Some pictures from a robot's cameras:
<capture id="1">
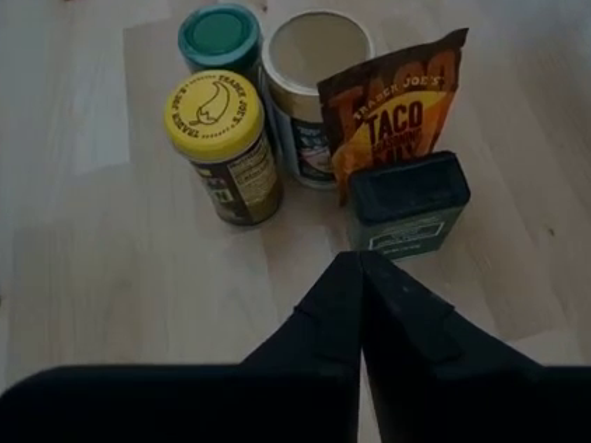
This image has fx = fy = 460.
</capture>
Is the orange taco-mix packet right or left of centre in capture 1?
right

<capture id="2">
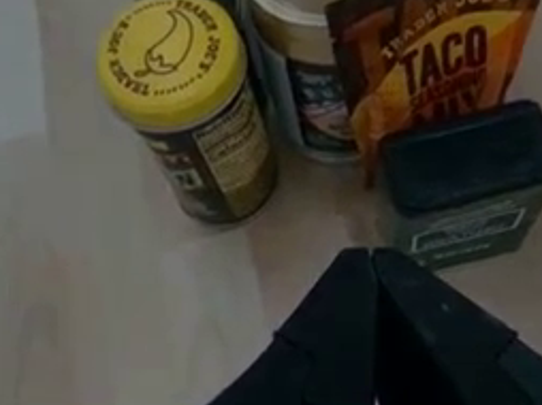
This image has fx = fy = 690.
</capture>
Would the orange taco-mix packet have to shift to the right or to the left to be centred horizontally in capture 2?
left

